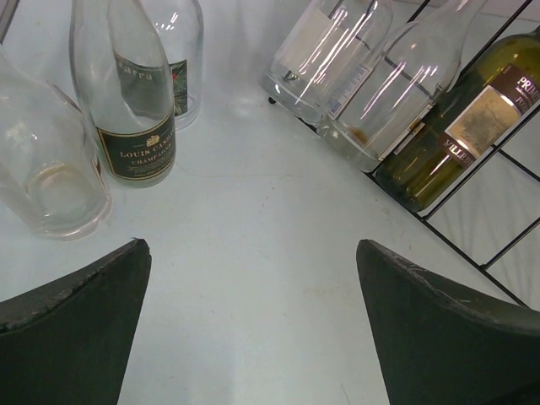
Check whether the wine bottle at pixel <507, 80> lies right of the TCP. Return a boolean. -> true
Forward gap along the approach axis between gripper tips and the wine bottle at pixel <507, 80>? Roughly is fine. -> 24 centimetres
